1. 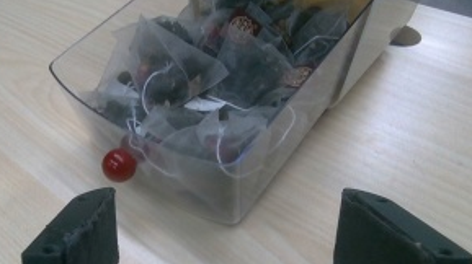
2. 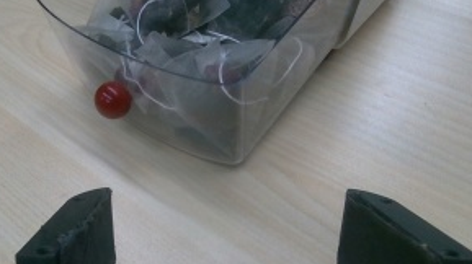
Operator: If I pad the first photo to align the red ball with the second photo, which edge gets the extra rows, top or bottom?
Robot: bottom
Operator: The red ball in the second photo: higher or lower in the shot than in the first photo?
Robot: higher
